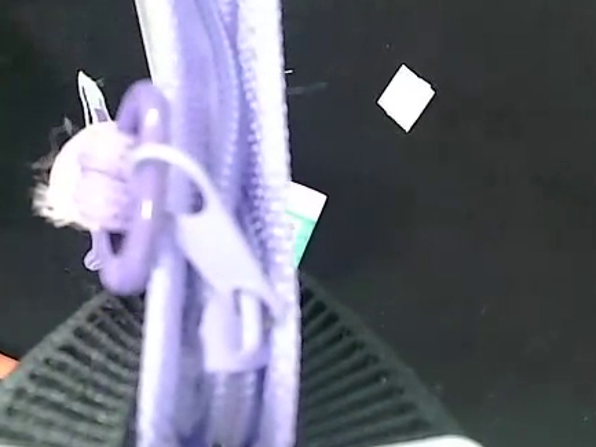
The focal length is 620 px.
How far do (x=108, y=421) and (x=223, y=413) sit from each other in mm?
22

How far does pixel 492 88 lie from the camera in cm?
31.3

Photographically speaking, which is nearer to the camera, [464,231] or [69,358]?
[69,358]

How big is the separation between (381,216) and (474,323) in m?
0.073

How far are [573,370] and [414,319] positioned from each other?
0.088 metres

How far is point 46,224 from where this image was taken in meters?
0.281

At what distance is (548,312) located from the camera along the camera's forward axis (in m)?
0.331

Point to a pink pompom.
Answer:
(86, 193)

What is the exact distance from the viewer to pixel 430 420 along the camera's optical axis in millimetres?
90

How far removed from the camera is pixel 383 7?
0.983 feet

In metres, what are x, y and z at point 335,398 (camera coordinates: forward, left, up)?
(0.095, -0.005, -0.026)

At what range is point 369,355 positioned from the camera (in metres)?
0.102

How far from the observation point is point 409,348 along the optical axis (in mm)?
321

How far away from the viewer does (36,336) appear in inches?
11.27

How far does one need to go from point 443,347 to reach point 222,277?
248mm

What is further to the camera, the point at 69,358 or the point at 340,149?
the point at 340,149

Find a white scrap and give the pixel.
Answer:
[403,96]

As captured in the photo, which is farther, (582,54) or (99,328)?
(582,54)

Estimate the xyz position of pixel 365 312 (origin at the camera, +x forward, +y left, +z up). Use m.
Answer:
(0.315, -0.033, -0.044)
